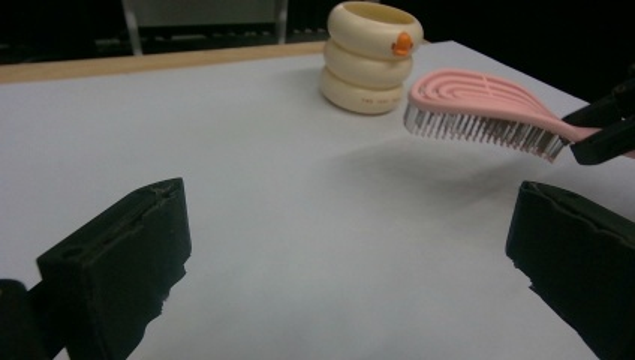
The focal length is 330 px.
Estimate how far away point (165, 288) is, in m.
0.08
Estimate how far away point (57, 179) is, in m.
0.24
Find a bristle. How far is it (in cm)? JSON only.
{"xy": [526, 138], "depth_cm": 23.2}
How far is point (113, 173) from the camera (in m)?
0.25
